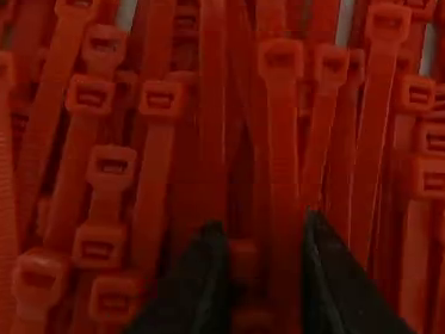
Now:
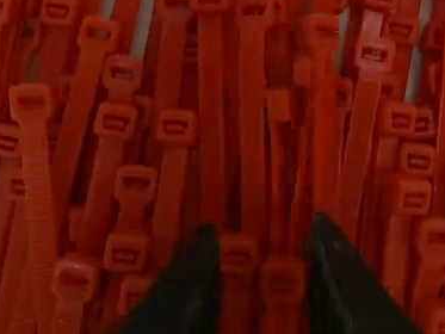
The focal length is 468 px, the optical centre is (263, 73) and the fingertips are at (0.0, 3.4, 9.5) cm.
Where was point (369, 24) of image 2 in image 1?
out of view
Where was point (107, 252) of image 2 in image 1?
[76, 245]
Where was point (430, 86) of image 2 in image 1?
out of view
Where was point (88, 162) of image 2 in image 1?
[61, 144]
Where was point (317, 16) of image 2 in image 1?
out of view
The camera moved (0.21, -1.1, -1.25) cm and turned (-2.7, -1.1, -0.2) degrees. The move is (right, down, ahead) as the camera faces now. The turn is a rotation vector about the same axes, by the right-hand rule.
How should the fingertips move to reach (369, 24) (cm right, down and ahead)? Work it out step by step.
Match in image 1: out of view, so can't triangulate
Depth ~ 12.1 cm
Right of the camera = (x - centre x) * depth / focal length = (369 - 263) * 12.1 / 468 = 2.7 cm
Down from the camera = (y - centre y) * depth / focal length = (24 - 73) * 12.1 / 468 = -1.3 cm
Offset = (right, down, depth) - fingertips = (2.7, -1.3, 12.1) - (0.0, 3.4, 9.5) = (2.7, -4.7, 2.6) cm
Between the fingers? no
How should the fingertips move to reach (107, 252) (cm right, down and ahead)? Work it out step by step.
Match in image 1: (76, 245)
Lens distortion: small
Corrected for the turn = (76, 245) rotated by (2.7, 1.1, 0.2) degrees = (89, 219)
Parallax in y = 219 - 252 = -33 px
Pixels from centre = 219 - 73 = 146 px
Depth = (focal length * move down - pixels from centre * move ahead) / parallax = (468 * (-1.1) - 146 * (-1.25)) / (-33) = (-514.8 - (-182.5)) / (-33) = -332.3 / (-33) = 10.1 cm
Right of the camera = (x - centre x) * depth / focal length = (107 - 263) * 10.1 / 468 = -3.4 cm
Down from the camera = (y - centre y) * depth / focal length = (252 - 73) * 10.1 / 468 = 3.9 cm
Offset = (right, down, depth) - fingertips = (-3.4, 3.9, 10.1) - (0.0, 3.4, 9.5) = (-3.4, 0.5, 0.6) cm
Between the fingers? maybe
